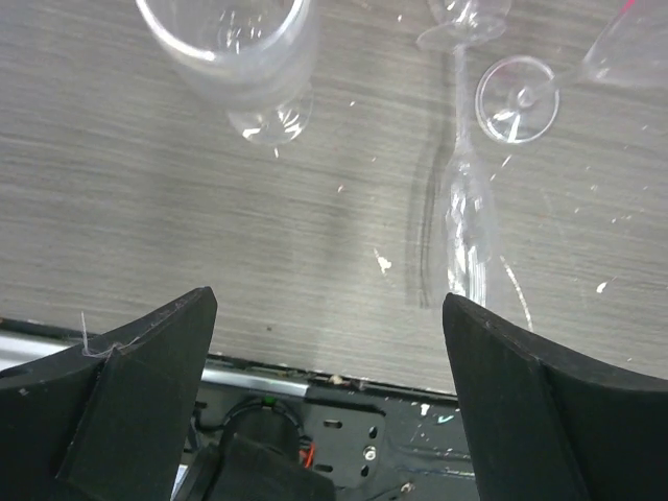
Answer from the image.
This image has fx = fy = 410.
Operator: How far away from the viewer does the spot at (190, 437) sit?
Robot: Approx. 0.328 m
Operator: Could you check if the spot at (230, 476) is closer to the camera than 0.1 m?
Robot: No
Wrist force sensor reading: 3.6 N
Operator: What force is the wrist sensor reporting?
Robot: The wrist sensor is reporting a force of 3.6 N.
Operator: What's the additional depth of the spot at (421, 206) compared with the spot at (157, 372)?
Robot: Approx. 0.226 m
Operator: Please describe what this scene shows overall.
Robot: The camera looks down at a grey, wood-grained tabletop scattered with small pale specks. Clear stemmed glasses stand near the top, and a clear plastic utensil lies on the table. Black gripper fingers reach in from the bottom, where some metal hardware and wiring can be seen past the table's edge.
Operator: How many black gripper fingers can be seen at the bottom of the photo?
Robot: There are two black gripper fingers.
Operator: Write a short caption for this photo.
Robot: Gripper above a speckled grey table with clear glassware
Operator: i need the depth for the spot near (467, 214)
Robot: Approx. 0.330 m
